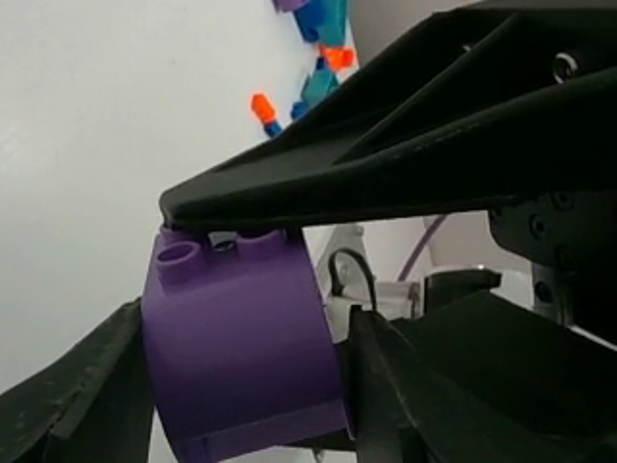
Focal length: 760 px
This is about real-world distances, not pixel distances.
I'd like to know the distance between the spot at (240,245) and the spot at (4,76). -> It's about 244 millimetres.
Estimate the distance that separates the spot at (563,166) and the spot at (471,240). -> approx 846 millimetres
Report the depth value at the spot at (240,245). -> The depth is 140 millimetres.
Could you estimate how much farther the spot at (471,240) is from the camera than the spot at (4,76)? -> Something like 612 millimetres.
